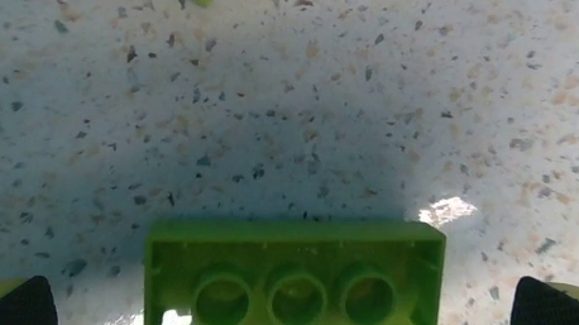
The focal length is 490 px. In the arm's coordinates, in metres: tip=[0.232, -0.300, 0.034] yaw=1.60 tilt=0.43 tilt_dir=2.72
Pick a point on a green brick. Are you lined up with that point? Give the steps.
Green brick: at (249, 297)
Spot straight below the gripper: (272, 281)
Gap right in the image ≈ -0.005 m
Gap up in the image ≈ -0.003 m
Image right, in the arm's axes = (cos(yaw), sin(yaw)) = (cos(1.60), sin(1.60)) = (-0.029, 1.000)
Image up, in the arm's axes = (-sin(yaw), cos(yaw)) = (-1.000, -0.029)
Move = gap right × image right + gap up × image up = -0.005 × (-0.029, 1.000) + (-0.003) × (-1.000, -0.029) = (0.003, -0.005) m
Goal = tip + move = (0.232, -0.300) + (0.003, -0.005) = (0.235, -0.305) m
Length of the move = √(0.003² + (-0.005)²) = 0.006 m
Lined up (within 0.02 m)? 0.006 < 0.02, so yes
